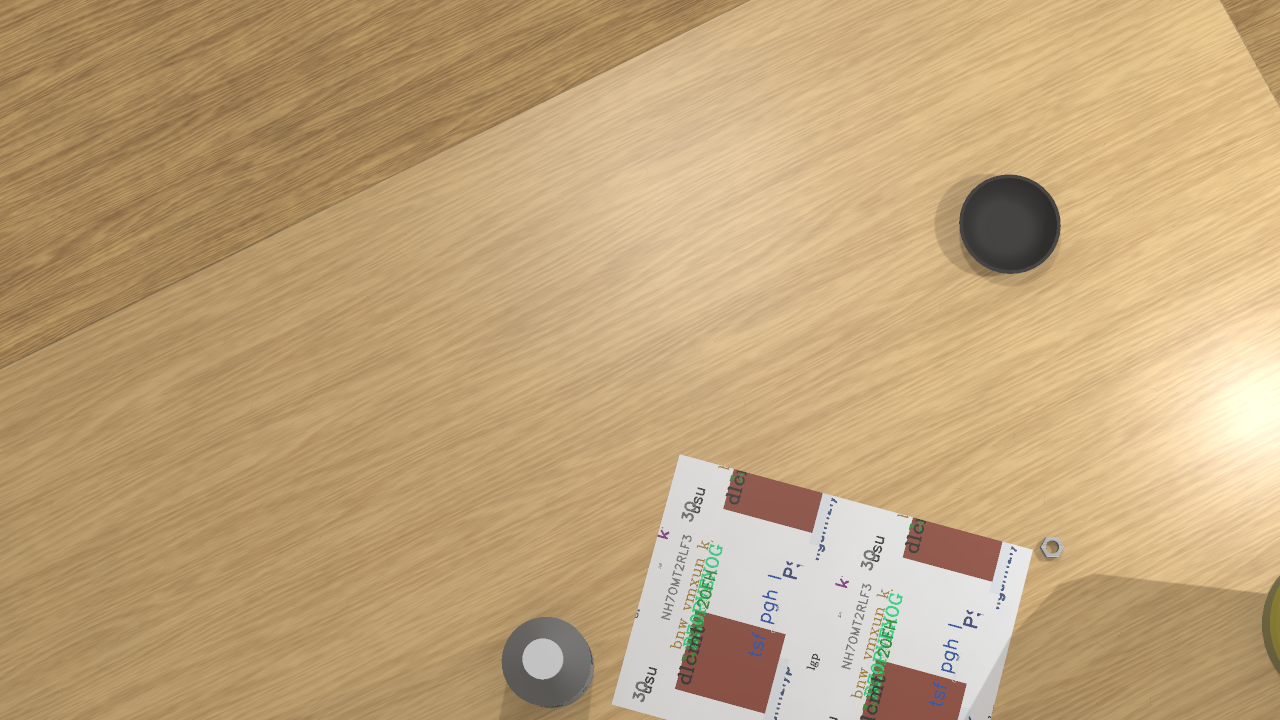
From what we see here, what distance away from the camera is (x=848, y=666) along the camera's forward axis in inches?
80.53

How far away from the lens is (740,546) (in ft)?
6.761

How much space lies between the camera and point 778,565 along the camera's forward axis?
205.8cm

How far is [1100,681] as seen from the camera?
204.3 cm

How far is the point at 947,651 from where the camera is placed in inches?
80.58

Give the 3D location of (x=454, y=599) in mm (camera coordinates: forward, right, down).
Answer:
(2056, -150, 194)

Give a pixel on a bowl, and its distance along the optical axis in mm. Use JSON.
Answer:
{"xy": [1009, 224], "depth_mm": 2095}

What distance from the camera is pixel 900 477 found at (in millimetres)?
2069

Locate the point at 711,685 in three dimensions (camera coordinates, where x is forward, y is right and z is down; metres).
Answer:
(2.044, 0.058, 0.262)

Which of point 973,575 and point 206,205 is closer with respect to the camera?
point 973,575

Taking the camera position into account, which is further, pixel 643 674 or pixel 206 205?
pixel 206 205

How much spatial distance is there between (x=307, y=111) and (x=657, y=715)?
43.40 inches

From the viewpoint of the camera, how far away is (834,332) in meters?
2.087

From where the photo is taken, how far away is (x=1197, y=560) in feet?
6.747

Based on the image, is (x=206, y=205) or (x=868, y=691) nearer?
(x=868, y=691)

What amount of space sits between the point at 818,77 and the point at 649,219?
7.32 inches

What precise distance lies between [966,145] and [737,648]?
0.459 meters

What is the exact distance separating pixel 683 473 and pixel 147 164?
1.062m
